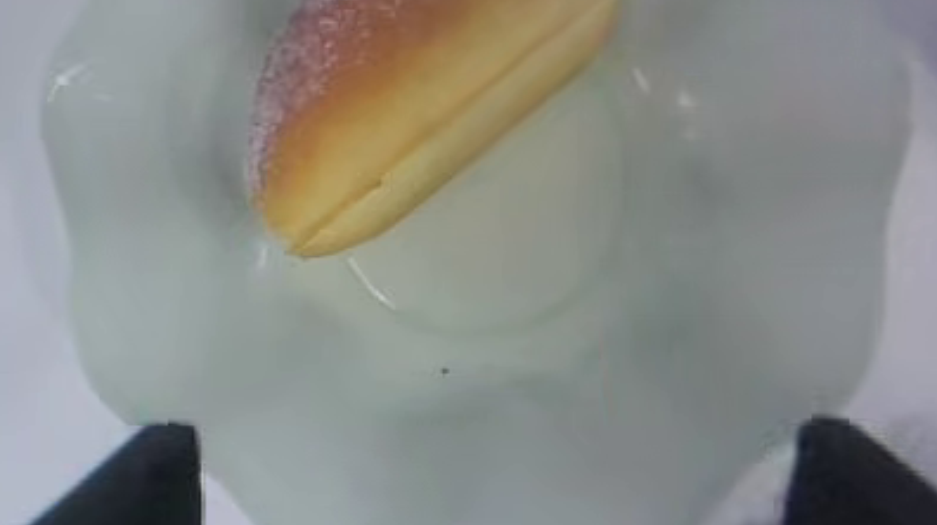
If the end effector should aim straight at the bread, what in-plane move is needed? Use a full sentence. For the TCP to aim directly at the bread, the required in-plane correction is 0.010 metres to the left and 0.009 metres up.
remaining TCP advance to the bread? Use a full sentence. The forward offset of the bread from the gripper's fingertips along the gripper's pointing direction is 0.186 metres.
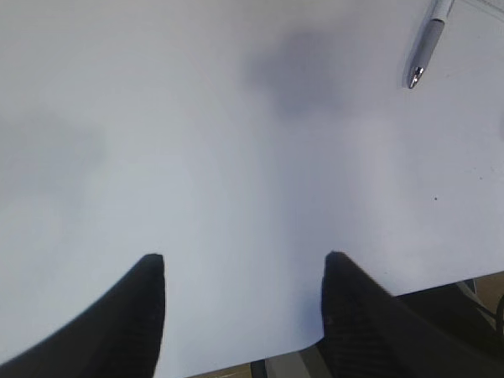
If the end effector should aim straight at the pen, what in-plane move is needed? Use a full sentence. For the TCP to aim directly at the pen, the required in-plane correction is 0.149 metres to the right and 0.062 metres up.
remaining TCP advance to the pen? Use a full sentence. The forward offset of the pen from the gripper's fingertips along the gripper's pointing direction is 0.241 metres.
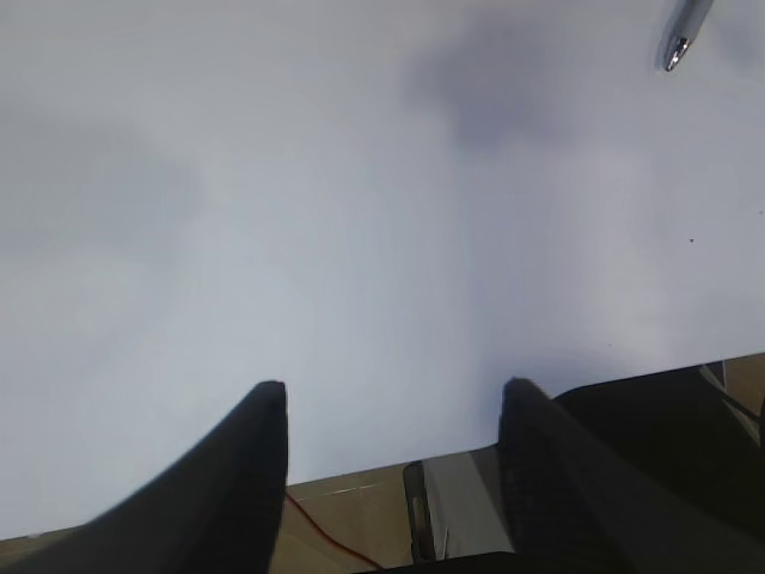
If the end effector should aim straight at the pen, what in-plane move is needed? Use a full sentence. For the TCP to aim directly at the pen, the required in-plane correction is 0.152 metres to the right and 0.080 metres up.
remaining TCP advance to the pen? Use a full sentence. The forward offset of the pen from the gripper's fingertips along the gripper's pointing direction is 0.226 metres.
